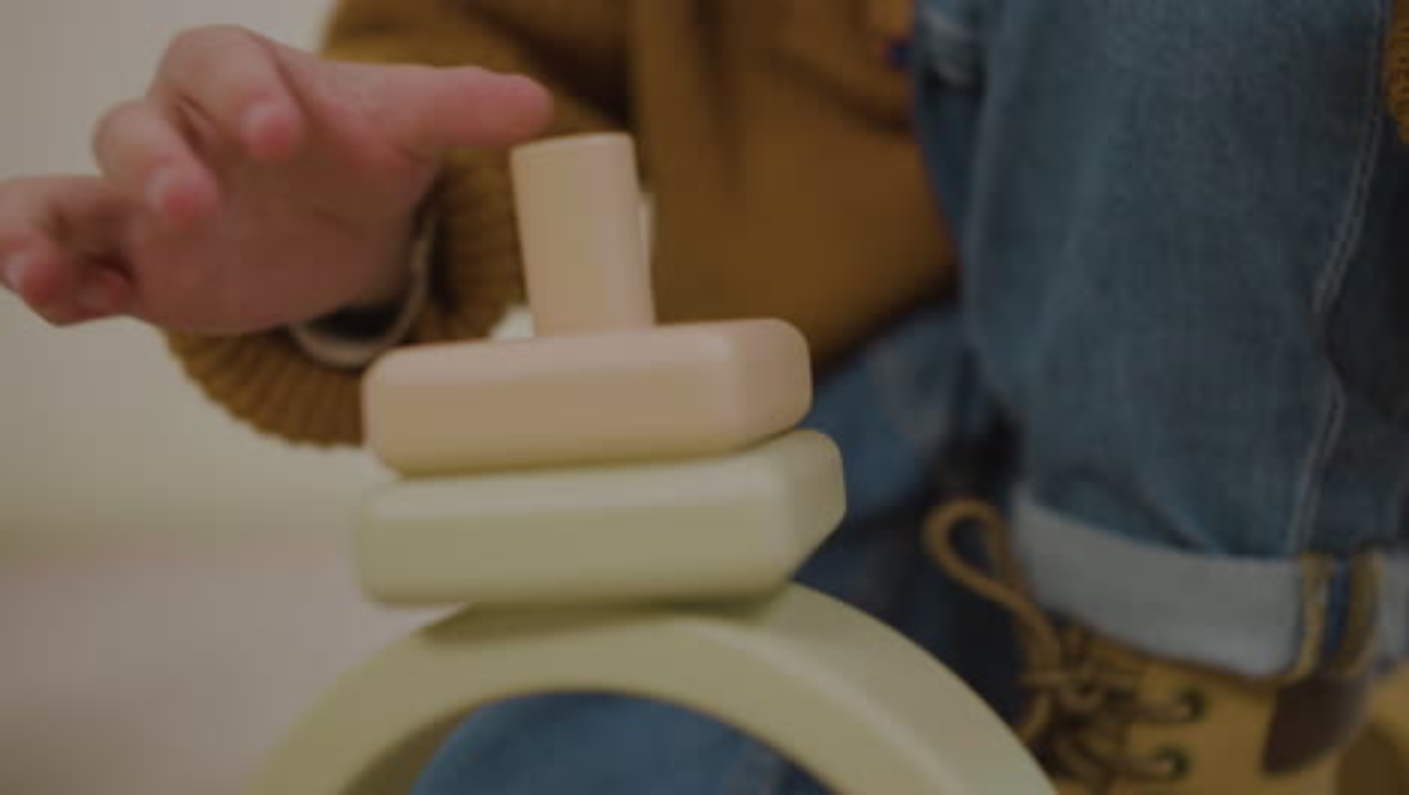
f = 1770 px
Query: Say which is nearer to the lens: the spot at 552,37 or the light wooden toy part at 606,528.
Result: the light wooden toy part at 606,528
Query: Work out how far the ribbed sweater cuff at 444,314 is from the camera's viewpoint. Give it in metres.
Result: roughly 0.398 metres
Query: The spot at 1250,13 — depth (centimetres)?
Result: roughly 32.2 centimetres
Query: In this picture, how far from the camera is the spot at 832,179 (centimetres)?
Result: roughly 45.4 centimetres
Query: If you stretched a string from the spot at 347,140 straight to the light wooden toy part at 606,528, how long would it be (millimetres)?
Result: roughly 81 millimetres
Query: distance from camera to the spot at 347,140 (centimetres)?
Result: roughly 29.3 centimetres
